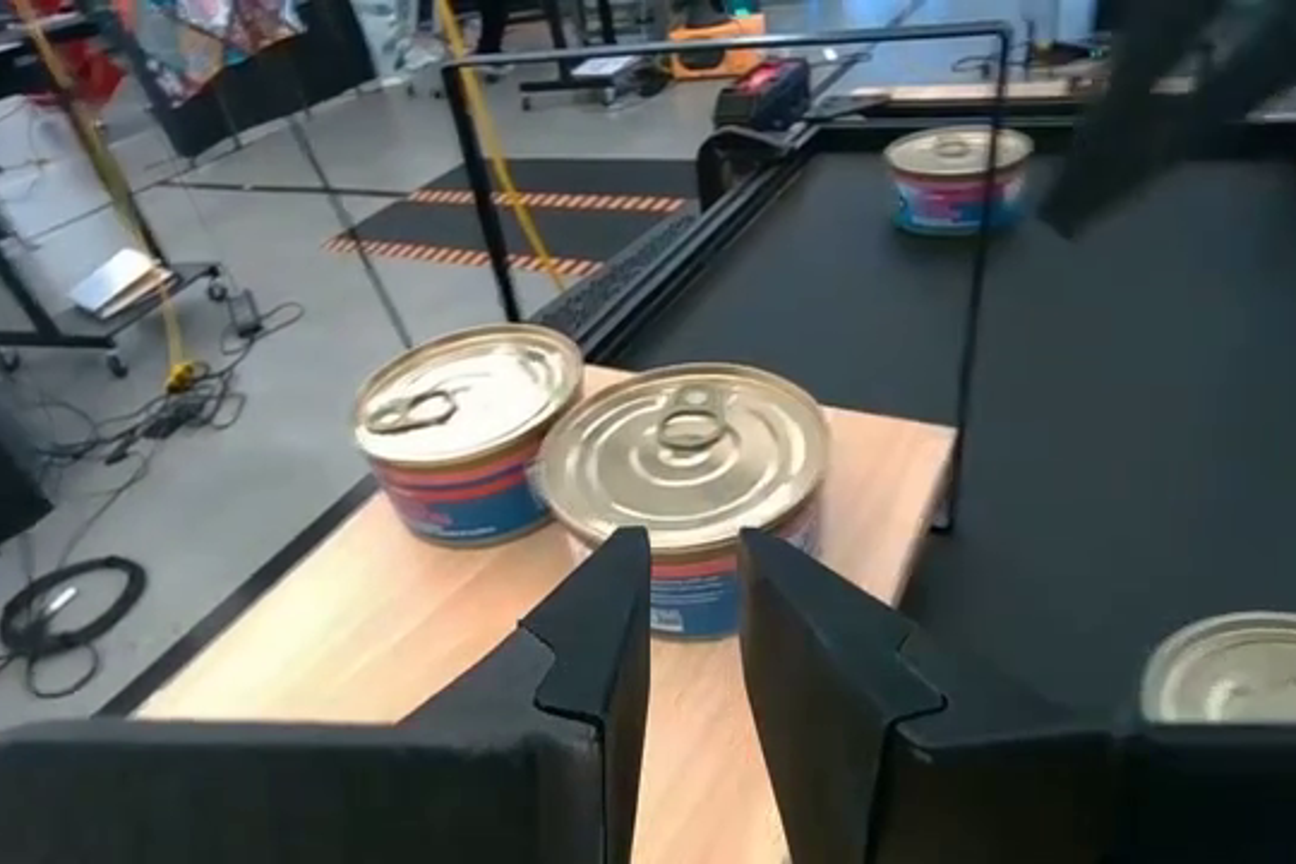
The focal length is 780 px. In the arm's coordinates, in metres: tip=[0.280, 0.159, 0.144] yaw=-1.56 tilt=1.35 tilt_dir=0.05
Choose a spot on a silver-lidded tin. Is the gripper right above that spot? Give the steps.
Silver-lidded tin: at (1254, 668)
Where the gripper would land: below the image
Gap right in the image: about 0.134 m
Gap up in the image: about 0.050 m
Image right, in the arm's axes = (cos(yaw), sin(yaw)) = (cos(-1.56), sin(-1.56)) = (0.011, -1.000)
Image up, in the arm's axes = (-sin(yaw), cos(yaw)) = (1.000, 0.011)
Move = gap right * image right + gap up * image up = 0.134 * (0.011, -1.000) + 0.050 * (1.000, 0.011) = (0.051, -0.133) m
New position = tip + move = (0.280, 0.159) + (0.051, -0.133) = (0.331, 0.026) m
Length of the move = sqrt(0.051^2 + (-0.133)^2) = 0.142 m
Lined up (within 0.02 m)? 0.142 >= 0.02, so no
